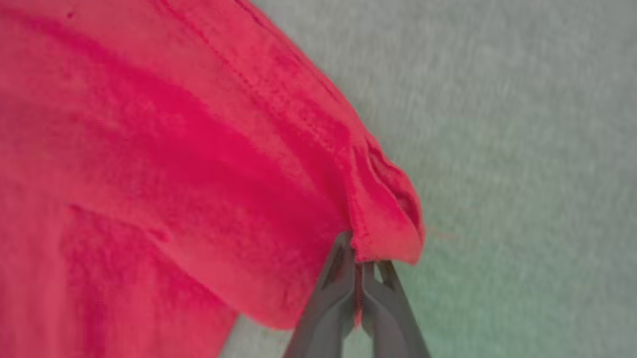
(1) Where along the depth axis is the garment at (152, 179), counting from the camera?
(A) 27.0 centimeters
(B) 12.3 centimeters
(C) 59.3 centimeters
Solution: (B) 12.3 centimeters
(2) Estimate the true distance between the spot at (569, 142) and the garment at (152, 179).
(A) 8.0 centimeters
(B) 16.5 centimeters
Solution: (B) 16.5 centimeters
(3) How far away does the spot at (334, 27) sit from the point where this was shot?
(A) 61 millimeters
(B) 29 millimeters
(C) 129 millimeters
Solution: (C) 129 millimeters
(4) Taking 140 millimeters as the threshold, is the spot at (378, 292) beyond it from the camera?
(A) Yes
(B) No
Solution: (B) No
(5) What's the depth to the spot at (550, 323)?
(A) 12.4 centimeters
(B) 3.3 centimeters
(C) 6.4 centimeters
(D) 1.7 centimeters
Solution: (A) 12.4 centimeters
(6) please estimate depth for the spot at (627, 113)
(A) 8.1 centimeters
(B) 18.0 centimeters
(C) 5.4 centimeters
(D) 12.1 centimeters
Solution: (D) 12.1 centimeters
